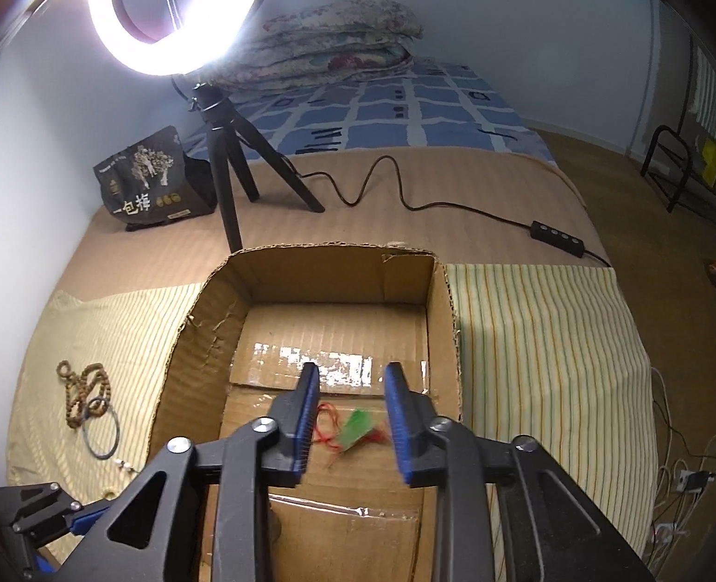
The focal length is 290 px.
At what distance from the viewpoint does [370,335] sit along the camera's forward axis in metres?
0.21

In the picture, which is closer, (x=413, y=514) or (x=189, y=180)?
(x=413, y=514)

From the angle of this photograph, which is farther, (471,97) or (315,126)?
(471,97)

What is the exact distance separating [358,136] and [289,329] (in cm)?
40.7

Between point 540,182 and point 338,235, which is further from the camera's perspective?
point 540,182

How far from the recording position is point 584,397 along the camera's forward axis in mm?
158

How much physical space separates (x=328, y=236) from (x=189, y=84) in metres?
0.94

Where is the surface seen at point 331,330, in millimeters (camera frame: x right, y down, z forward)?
(-21, 31, 221)

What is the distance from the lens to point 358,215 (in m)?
0.32

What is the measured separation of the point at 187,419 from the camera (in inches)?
6.22

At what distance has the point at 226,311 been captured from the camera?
21.2 centimetres

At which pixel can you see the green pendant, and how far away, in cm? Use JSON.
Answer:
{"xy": [358, 427], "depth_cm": 17.5}

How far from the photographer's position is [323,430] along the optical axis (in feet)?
0.58

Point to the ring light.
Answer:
(172, 30)

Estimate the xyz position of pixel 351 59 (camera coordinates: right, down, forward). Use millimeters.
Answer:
(-15, -760, 710)

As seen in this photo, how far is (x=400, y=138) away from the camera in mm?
446

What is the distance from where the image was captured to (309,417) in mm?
86

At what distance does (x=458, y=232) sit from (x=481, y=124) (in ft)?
1.24

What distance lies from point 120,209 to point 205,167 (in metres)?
0.19
